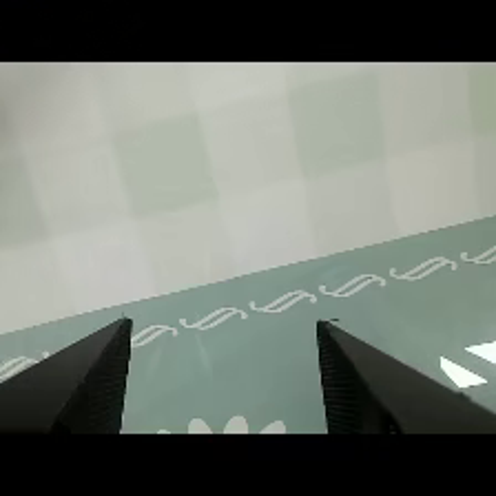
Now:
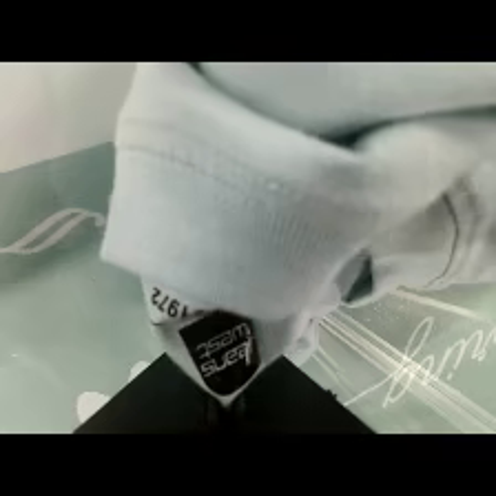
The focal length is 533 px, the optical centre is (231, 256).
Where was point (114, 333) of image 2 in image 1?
[179, 397]
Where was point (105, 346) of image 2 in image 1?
[173, 404]
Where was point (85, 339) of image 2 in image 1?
[161, 398]
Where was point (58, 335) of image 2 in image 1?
[146, 393]
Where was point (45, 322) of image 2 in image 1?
[139, 384]
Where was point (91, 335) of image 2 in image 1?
[165, 396]
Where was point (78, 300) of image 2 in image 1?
[158, 374]
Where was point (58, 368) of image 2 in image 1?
[145, 412]
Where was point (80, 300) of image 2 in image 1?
[160, 374]
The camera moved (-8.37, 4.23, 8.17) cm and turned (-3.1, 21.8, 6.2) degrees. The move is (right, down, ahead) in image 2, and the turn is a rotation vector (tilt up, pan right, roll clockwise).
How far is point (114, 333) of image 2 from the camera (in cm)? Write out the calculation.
Match in image 1: (179, 397)
Lens distortion: small
With the camera's turn undone = (179, 397) rotated by (3.1, -21.8, -6.2) degrees = (-25, 397)
Disparity in x = -25 - 114 = -139 px
Pixels from centre = -25 - 231 = -256 px
Depth = (focal length × move right - pixels from centre × move ahead) / disparity = (533 × (-8.37) - (-256) × 8.17) / (-139) = (-4461.21 - (-2091.52)) / (-139) = -2369.69 / (-139) = 17.0 cm
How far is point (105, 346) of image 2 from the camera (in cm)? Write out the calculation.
Match in image 1: (173, 404)
Lens distortion: small
With the camera's turn undone = (173, 404) rotated by (3.1, -21.8, -6.2) degrees = (-32, 406)
Disparity in x = -32 - 105 = -137 px
Pixels from centre = -32 - 231 = -263 px
Depth = (focal length × move right - pixels from centre × move ahead) / disparity = (533 × (-8.37) - (-263) × 8.17) / (-137) = (-4461.21 - (-2148.71)) / (-137) = -2312.5 / (-137) = 16.9 cm
